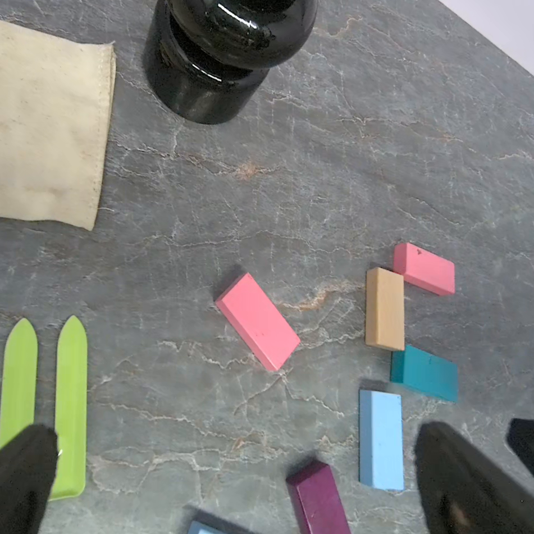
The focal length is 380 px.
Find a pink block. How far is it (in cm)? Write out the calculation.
Location: (243, 303)
Opposite edges: (231, 286), (286, 358)
Size in the image = √((286 − 231)² + (358 − 286)²) = 91 px
Physical size ≈ 6.1 cm
Depth = focal length × physical size ÷ size in the image = 380 × 6.1 ÷ 91 = 25.5 cm
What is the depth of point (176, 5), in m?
0.220
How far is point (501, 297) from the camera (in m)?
0.397
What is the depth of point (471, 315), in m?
0.372
